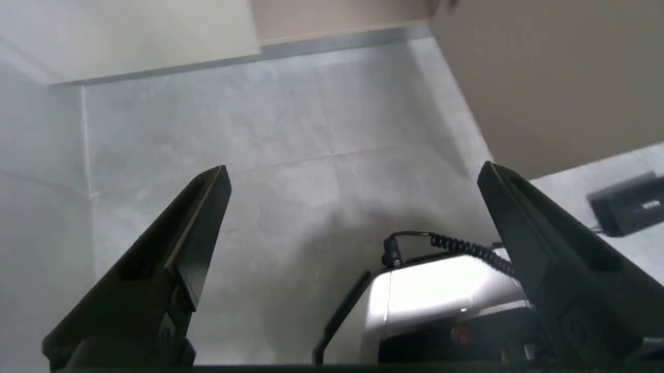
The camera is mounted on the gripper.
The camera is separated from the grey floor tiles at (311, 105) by 77.6 cm.
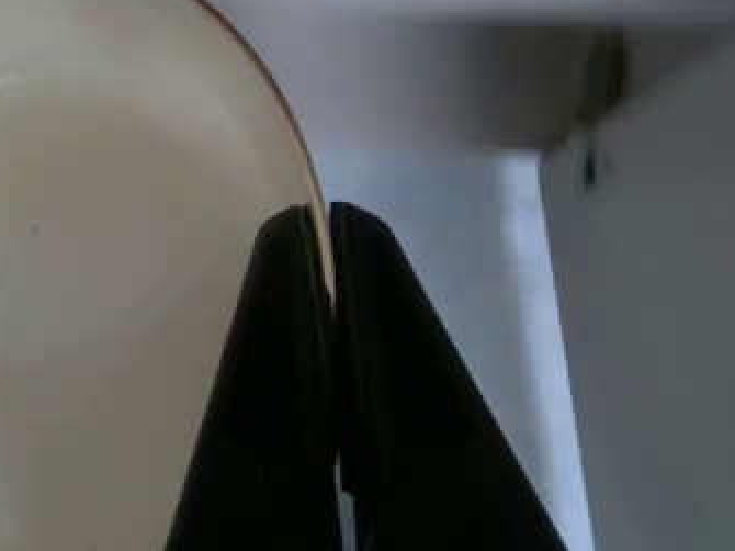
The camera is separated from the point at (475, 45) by 60.7 cm.
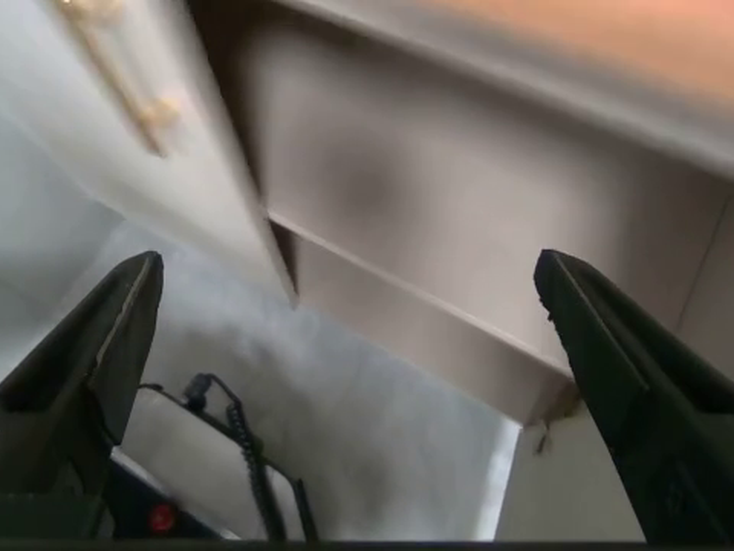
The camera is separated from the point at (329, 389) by 86.3 cm.
